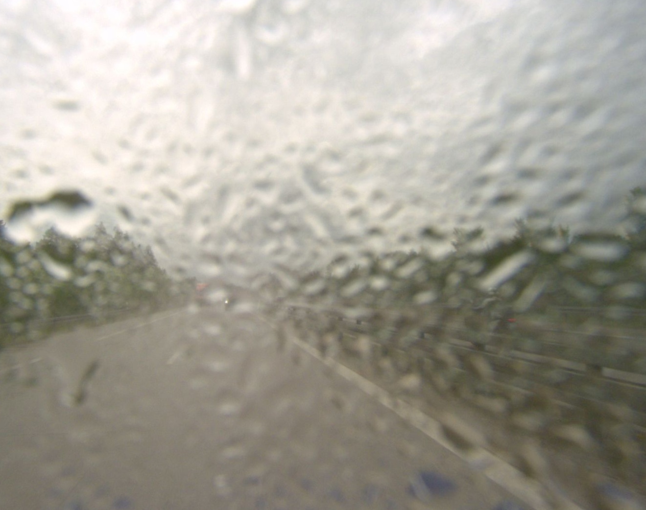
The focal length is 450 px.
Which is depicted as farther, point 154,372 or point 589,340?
point 589,340

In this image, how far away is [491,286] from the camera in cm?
3574

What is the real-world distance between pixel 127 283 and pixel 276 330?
37337 mm

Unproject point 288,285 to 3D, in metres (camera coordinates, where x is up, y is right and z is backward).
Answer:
(-0.26, -0.33, -3.70)

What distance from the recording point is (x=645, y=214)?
25.1 meters

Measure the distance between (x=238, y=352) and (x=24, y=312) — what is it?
15.2m

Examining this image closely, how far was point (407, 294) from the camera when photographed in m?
50.0

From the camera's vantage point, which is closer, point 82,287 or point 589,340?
point 589,340

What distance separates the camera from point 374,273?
6071 centimetres

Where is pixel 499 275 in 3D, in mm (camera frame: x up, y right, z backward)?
(-1756, 11931, -35540)

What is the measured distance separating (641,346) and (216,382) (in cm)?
790

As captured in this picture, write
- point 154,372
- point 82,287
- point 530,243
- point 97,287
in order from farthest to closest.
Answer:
point 97,287 → point 530,243 → point 82,287 → point 154,372

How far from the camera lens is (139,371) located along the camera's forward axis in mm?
9027

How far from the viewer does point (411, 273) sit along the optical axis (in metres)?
50.0

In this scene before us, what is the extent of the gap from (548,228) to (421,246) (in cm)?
1549

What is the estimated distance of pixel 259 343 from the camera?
14.4 m

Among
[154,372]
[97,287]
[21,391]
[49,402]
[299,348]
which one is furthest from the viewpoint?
[97,287]

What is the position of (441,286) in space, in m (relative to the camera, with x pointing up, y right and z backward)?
(-3.06, 9.74, -42.86)

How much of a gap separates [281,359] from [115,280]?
115 ft

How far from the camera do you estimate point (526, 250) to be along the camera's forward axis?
3142 centimetres

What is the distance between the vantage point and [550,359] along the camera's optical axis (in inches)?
425

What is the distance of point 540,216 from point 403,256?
2241 cm

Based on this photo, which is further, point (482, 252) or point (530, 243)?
point (482, 252)
